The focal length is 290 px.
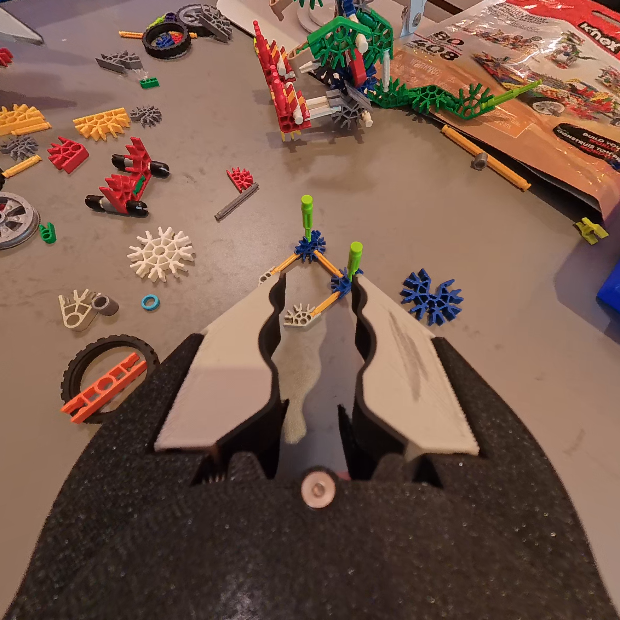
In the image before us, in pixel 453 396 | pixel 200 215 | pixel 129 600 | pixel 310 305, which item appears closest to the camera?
pixel 129 600

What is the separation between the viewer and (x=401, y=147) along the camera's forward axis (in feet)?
0.77

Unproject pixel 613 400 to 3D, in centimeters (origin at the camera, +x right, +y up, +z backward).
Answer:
(17.4, -5.2, -15.8)

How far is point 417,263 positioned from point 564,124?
0.639ft

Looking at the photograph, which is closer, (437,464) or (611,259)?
(437,464)

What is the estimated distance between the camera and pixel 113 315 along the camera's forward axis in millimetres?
170

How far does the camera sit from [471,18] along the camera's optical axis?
1.016ft

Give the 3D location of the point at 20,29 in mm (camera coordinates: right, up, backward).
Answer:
(-187, 181, -189)

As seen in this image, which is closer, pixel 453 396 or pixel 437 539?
pixel 437 539

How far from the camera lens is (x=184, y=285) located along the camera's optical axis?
179mm

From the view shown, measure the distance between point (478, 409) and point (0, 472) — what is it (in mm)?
205

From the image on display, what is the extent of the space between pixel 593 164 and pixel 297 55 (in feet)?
0.75

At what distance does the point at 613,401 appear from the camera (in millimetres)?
158

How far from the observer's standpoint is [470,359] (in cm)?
16.6

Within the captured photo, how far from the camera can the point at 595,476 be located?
143mm

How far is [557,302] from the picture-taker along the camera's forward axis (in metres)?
0.18

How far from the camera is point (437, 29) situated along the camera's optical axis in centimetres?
29.4

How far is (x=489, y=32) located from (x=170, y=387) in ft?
1.50

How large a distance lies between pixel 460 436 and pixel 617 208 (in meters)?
0.28

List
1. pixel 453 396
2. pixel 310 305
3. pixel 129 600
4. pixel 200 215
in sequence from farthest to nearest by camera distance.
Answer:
pixel 200 215 > pixel 310 305 > pixel 453 396 > pixel 129 600

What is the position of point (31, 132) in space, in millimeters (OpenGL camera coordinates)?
(-212, 136, -224)

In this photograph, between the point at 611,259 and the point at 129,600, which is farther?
the point at 611,259

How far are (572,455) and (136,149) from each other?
31.7cm
